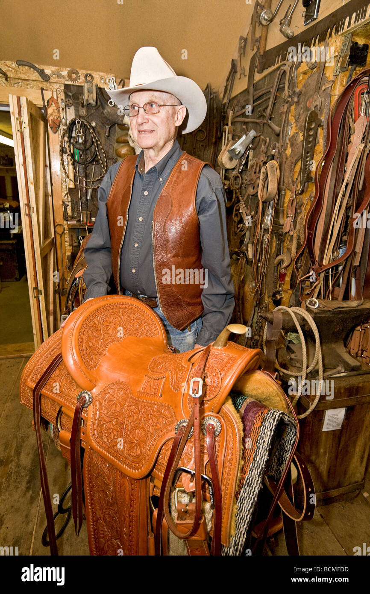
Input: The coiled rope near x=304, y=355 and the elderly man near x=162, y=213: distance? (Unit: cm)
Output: 71.0 cm
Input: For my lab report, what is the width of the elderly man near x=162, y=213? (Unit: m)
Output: 0.466 m
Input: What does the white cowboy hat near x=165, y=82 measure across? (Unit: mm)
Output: 295 mm
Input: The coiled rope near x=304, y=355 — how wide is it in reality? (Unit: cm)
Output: 16.7 cm
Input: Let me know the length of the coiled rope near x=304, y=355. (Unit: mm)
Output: 385 mm
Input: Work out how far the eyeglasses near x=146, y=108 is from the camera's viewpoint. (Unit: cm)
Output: 123.9 cm
